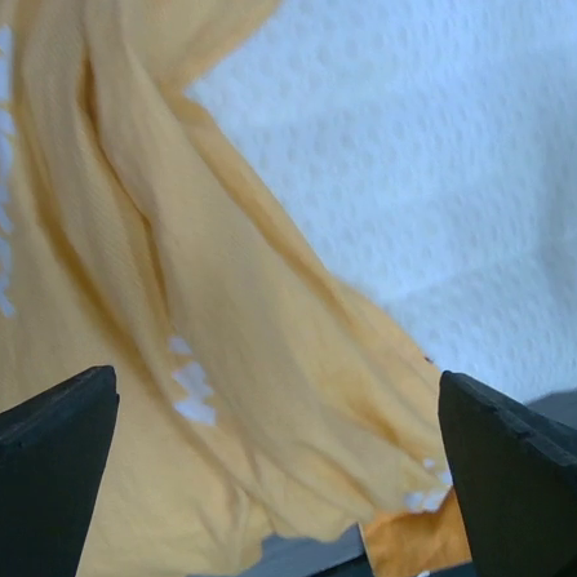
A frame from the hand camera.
1. How far is the pillow at 487,169 from my fingertips, in inches?
9.8 in
2. How far ahead of the fingertips is the pillowcase at 127,285, measured along the gripper's pointing direction, in inches?
4.1 in
3. to reach the pillowcase at 127,285 do the jaws go right?
No
